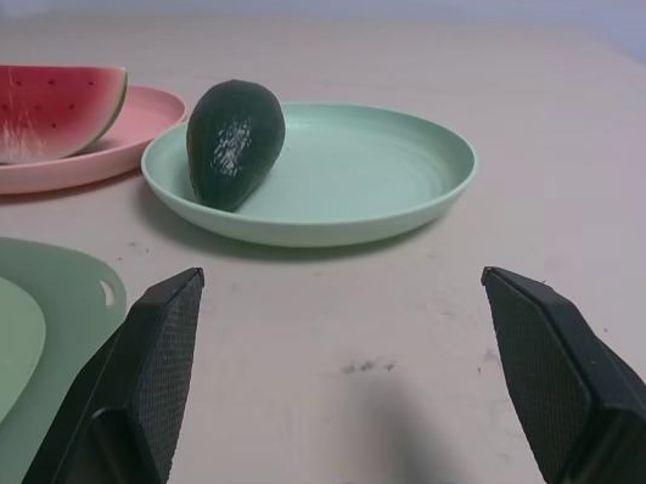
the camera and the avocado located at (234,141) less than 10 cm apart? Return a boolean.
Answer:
false
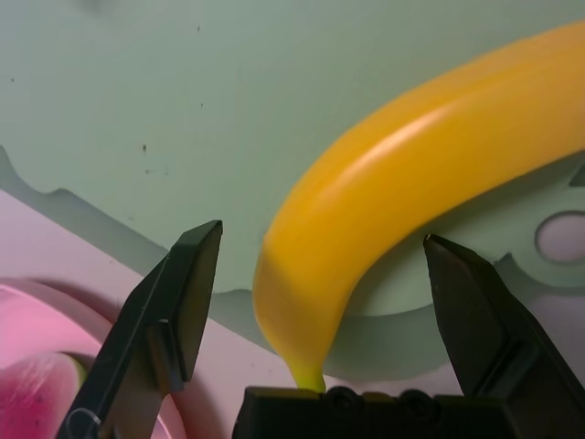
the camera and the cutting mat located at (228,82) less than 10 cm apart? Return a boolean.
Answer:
false
